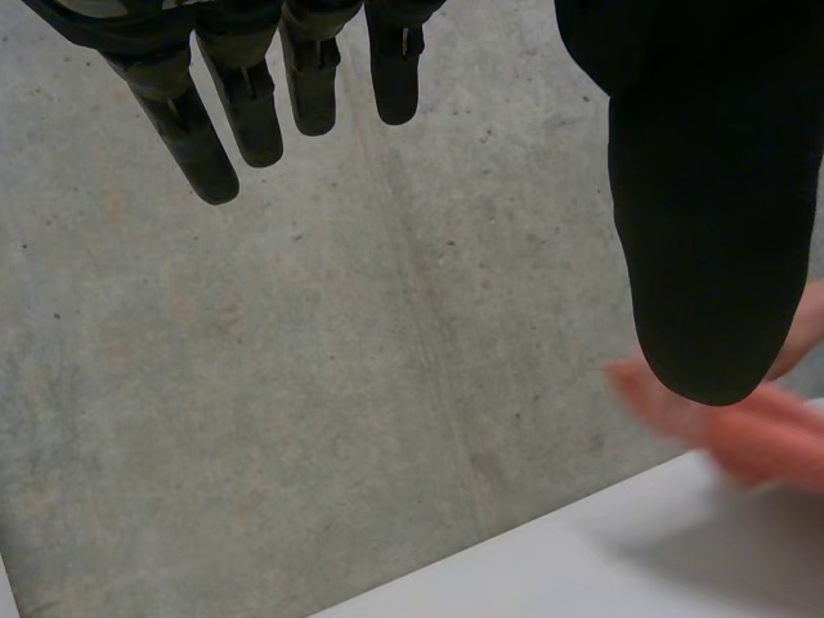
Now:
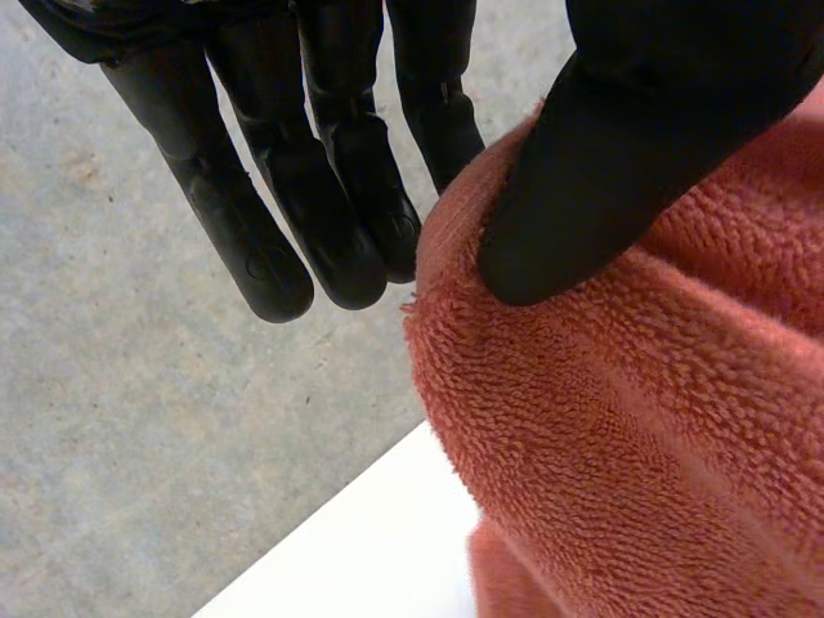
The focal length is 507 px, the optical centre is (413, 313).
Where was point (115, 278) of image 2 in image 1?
[223, 399]
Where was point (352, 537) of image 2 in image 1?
out of view
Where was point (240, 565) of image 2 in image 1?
out of view
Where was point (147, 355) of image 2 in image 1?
[225, 461]
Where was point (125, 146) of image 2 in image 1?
[262, 306]
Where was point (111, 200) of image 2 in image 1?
[239, 342]
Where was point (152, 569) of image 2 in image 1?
out of view
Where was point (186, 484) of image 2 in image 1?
[218, 565]
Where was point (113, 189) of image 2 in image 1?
[244, 335]
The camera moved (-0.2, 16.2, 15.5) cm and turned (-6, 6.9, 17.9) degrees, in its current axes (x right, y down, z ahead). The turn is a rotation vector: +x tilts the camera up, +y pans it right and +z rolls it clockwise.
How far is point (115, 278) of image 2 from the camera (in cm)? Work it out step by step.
Match in image 1: (223, 399)
Lens distortion: small
Without the rotation = (223, 399) rotated by (6, -6.9, -17.9) degrees = (184, 414)
Shift in y = 414 - 278 = 136 px
Pixels from centre = 414 - 313 = 101 px
Depth = (focal length * move down - pixels from centre * move ahead) / shift = (507 * 16.2 - 101 * 15.5) / 136 = (8213.4 - 1565.5) / 136 = 6647.9 / 136 = 48.9 cm
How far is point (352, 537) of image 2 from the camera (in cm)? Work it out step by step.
Match in image 1: out of view, so can't triangulate
Depth by eye: about 44.5 cm
